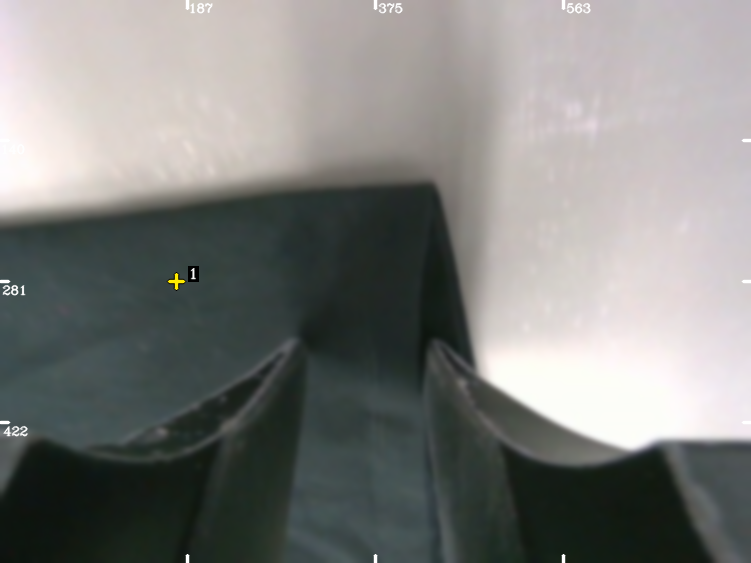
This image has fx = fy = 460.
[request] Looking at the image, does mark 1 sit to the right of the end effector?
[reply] no
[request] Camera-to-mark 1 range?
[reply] Looks like 14.8 centimetres.
